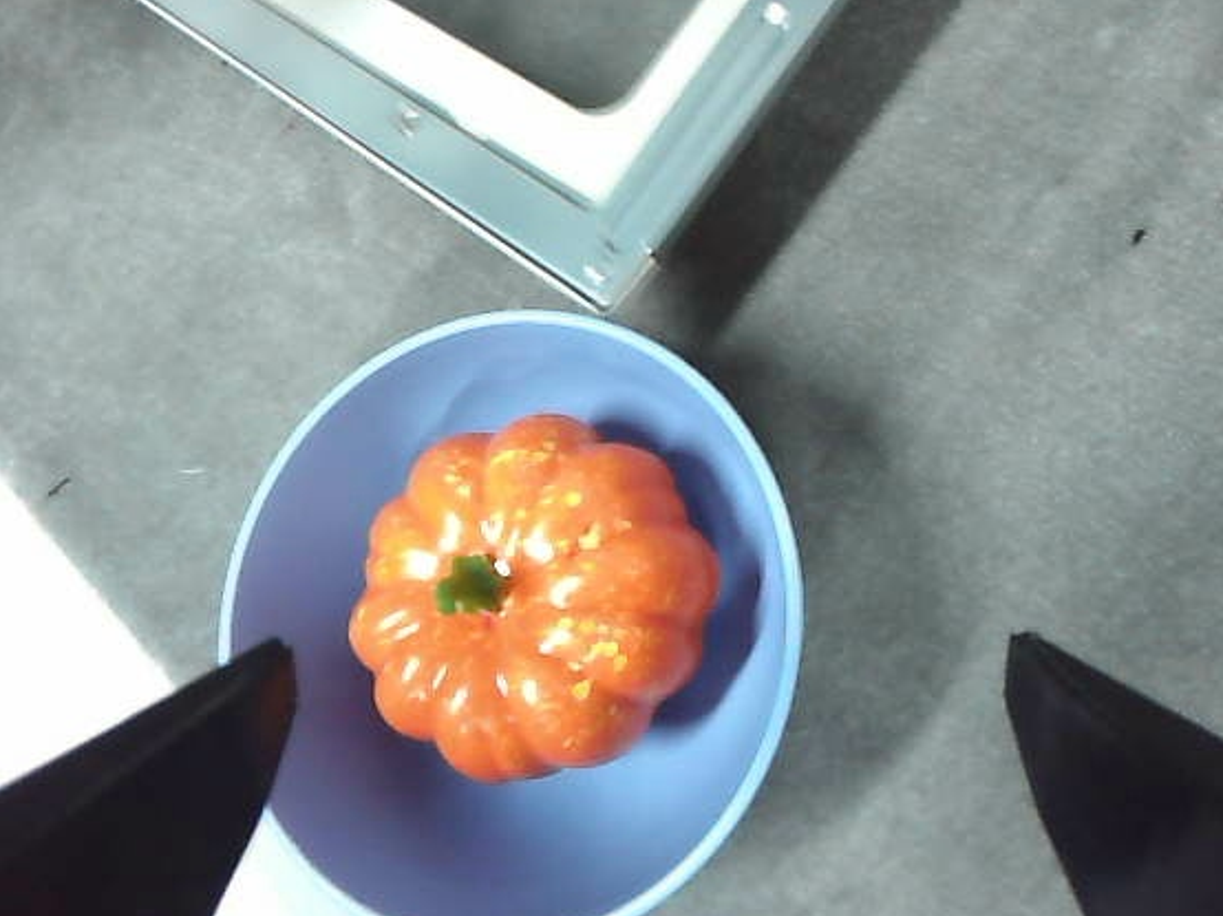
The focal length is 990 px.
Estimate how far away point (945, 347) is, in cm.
25.2
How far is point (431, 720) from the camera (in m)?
0.210
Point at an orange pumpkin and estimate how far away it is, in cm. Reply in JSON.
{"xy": [535, 603], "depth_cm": 20.6}
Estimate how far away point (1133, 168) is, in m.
0.248
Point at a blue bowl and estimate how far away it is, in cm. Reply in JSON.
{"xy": [466, 868], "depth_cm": 22.4}
